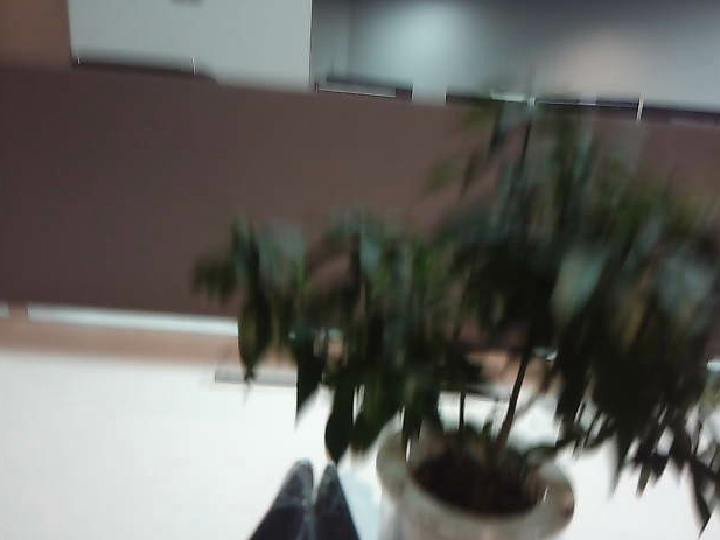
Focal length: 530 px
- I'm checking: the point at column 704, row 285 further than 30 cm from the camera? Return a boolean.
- false
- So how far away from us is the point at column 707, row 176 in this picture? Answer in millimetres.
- 702 mm
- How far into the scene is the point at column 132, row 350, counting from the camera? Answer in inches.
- 28.4 in
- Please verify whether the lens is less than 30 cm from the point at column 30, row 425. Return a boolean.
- false
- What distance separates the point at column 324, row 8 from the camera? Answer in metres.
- 3.573 m
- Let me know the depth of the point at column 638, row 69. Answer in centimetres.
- 381.4 cm
